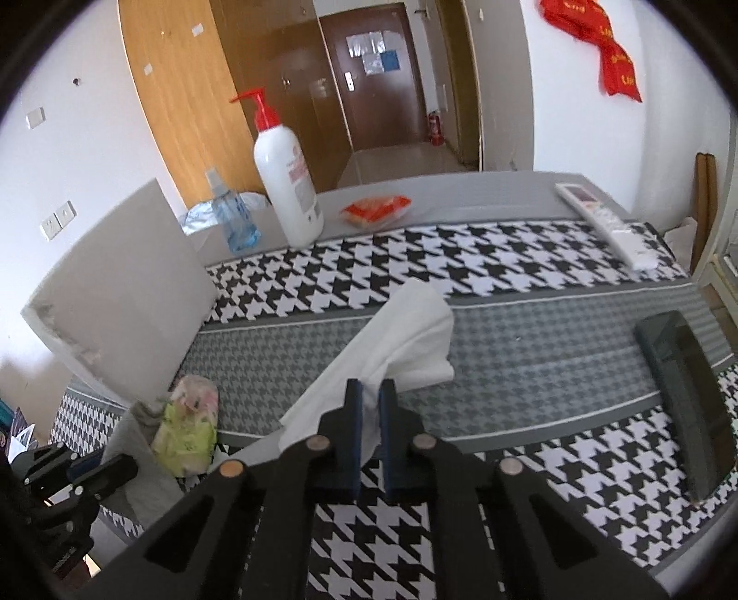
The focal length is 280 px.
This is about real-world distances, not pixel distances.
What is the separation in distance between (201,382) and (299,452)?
16.7cm

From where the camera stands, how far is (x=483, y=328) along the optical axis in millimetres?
198

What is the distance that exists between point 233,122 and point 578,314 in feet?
4.822

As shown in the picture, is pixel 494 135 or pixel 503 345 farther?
pixel 494 135

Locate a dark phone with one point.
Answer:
(687,402)

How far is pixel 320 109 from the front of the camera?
206.8 cm

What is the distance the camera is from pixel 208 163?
1.150 metres

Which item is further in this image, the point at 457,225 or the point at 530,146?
the point at 530,146

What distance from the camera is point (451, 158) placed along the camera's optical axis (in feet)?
8.377

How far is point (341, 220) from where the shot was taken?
35.6cm

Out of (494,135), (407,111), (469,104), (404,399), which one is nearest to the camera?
(404,399)

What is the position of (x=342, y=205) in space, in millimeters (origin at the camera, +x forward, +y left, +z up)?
(388, 39, 158)

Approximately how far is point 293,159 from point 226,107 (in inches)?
47.26

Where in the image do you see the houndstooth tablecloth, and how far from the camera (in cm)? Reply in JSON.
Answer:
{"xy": [531, 351], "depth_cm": 17.5}

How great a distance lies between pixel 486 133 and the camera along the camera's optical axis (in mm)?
1467

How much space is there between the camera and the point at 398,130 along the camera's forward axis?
10.019 feet

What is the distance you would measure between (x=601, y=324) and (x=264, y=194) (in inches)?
58.56

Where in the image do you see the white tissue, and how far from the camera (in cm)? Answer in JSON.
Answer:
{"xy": [406, 333], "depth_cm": 12.5}

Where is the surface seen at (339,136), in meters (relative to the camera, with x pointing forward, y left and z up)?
(2.687, 0.334, 1.968)

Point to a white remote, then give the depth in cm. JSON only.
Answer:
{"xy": [604, 222], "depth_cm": 23.0}

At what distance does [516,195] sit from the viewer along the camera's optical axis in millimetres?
325

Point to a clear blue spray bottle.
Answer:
[233,213]

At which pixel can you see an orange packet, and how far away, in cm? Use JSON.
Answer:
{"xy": [376, 210], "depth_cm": 30.8}
